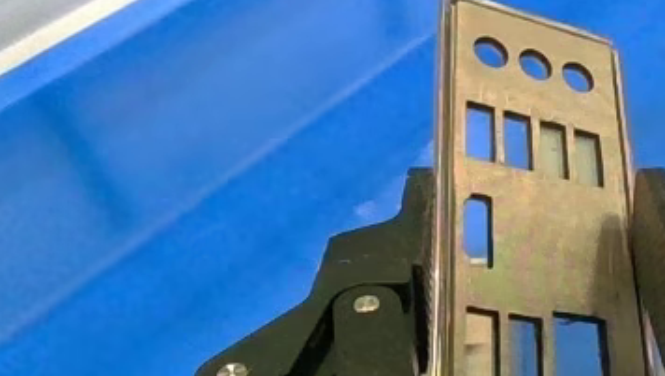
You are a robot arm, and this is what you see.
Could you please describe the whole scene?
A tan-coloured metal panel with a row of three round holes and several rectangular openings stands upright on the right side of the view. Dark mechanical parts appear on either side of it, and the one on the left has round, shiny metal fasteners. The background is largely a smooth blue surface, with a pale grey and white area in the upper left corner.

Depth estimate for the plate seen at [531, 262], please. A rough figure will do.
~15cm

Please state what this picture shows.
The picture shows a flat metal panel with round and rectangular cut-outs beside a dark mechanical part, set against a mostly blue background.

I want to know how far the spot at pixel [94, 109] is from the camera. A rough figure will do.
~25cm

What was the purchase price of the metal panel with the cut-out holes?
The price of the panel cannot be determined from the photo.

